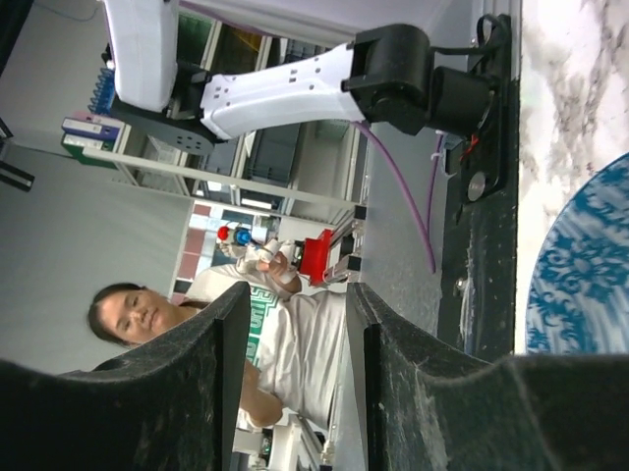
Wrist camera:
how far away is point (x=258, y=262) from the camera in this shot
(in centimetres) 108.3
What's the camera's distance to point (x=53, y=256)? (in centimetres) 222.8
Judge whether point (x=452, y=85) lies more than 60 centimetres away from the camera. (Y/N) N
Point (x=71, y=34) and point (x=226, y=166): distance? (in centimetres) 144.4
